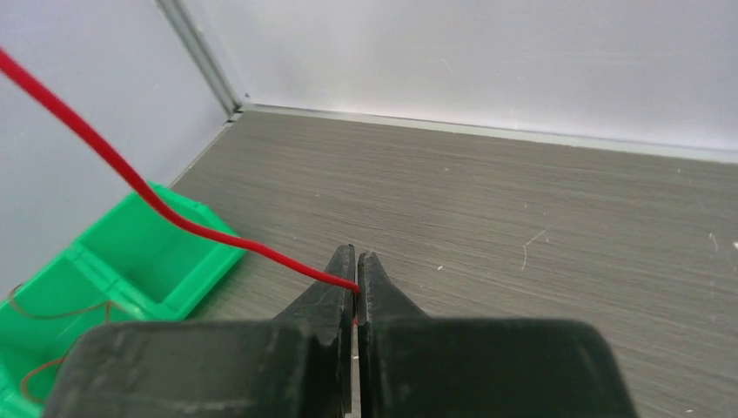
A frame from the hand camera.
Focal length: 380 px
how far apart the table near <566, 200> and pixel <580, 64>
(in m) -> 0.154 metres
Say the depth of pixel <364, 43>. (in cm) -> 52.7 centimetres
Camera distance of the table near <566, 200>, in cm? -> 40.6 centimetres
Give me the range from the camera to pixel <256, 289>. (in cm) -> 43.7 centimetres
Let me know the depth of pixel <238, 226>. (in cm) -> 51.5 centimetres
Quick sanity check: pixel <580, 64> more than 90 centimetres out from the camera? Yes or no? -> No
